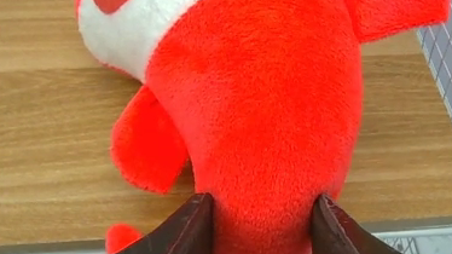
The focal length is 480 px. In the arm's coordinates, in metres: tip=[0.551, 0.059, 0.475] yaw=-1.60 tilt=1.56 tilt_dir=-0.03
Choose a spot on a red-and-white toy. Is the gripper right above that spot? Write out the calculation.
Red-and-white toy: at (244, 41)
Where the gripper would land: (260, 201)
Offset right in the picture ≈ -0.005 m
Offset up in the picture ≈ 0.026 m
Picture right, in the arm's axes = (cos(yaw), sin(yaw)) = (cos(-1.60), sin(-1.60)) = (-0.029, -1.000)
Picture up, in the arm's axes = (-sin(yaw), cos(yaw)) = (1.000, -0.029)
Move = offset right × picture right + offset up × picture up = -0.005 × (-0.029, -1.000) + 0.026 × (1.000, -0.029) = (0.026, 0.004) m
Goal = tip + move = (0.551, 0.059) + (0.026, 0.004) = (0.577, 0.063) m
Distance to move = √(0.026² + 0.004²) = 0.026 m
Lined up (within 0.02 m)? 0.026 ≥ 0.02, so no
